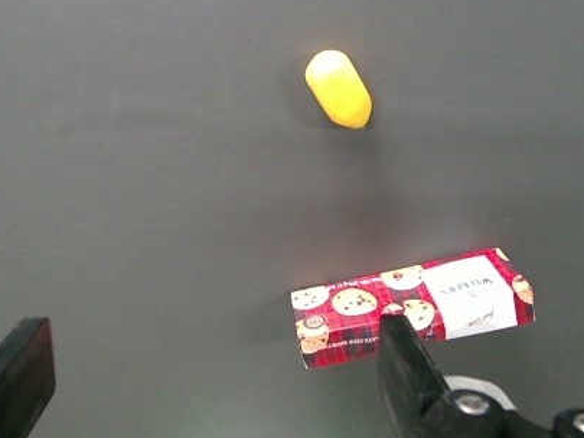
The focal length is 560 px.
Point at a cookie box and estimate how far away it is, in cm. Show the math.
Position in the image: (465, 296)
Edges: (295, 330), (527, 282)
Apparent span = sqrt((527 - 295)**2 + (330 - 282)**2) = 237 px
Real span ~ 25.6 cm
Distance from the camera = focal length * real span / apparent span = 560 * 25.6 / 237 = 60.5 cm
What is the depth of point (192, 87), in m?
0.58
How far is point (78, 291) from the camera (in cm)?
63.4
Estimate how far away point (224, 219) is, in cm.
61.5
